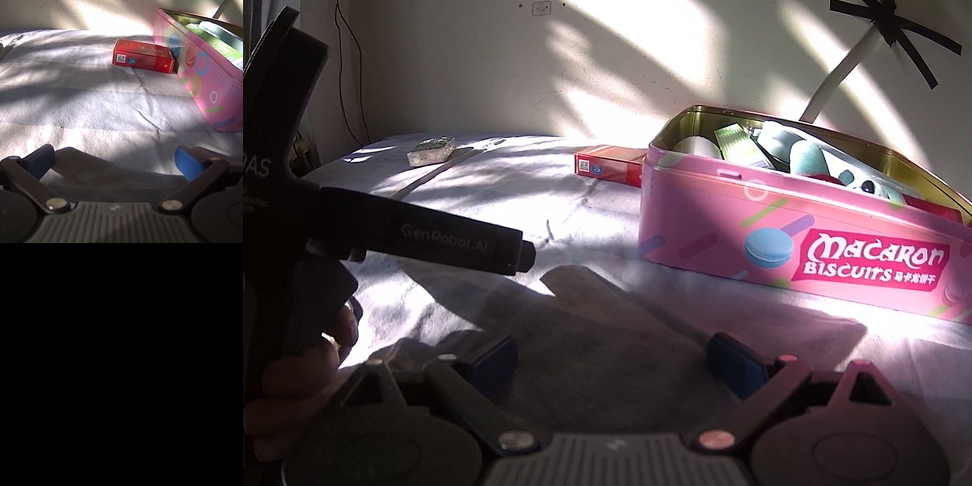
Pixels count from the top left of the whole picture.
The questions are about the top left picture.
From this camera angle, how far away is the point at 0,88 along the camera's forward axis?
0.210 meters

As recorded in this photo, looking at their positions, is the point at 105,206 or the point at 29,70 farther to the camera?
the point at 29,70

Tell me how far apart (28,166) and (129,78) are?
0.188 meters

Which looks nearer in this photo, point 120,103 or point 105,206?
point 105,206

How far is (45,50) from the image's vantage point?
0.977 feet

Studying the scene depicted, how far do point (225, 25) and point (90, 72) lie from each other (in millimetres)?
384

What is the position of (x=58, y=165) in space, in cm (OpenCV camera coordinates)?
(-5.0, 3.6, 15.1)

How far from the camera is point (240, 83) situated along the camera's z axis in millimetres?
160

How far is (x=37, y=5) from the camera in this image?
353mm

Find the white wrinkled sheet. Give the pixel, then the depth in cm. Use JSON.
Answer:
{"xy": [71, 100], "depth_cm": 20.9}

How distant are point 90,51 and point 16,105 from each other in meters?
0.162

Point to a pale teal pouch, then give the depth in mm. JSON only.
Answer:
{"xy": [221, 31], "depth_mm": 334}

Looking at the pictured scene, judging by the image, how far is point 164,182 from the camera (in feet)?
0.498

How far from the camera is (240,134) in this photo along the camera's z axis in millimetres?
201

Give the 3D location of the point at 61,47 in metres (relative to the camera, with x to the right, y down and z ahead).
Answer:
(-0.104, -0.125, 0.310)

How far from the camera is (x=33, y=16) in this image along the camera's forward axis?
369mm

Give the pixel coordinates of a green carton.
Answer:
[221,48]

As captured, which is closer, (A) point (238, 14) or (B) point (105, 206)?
(B) point (105, 206)

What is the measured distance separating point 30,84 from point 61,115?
7.2 cm

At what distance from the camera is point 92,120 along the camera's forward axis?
194mm
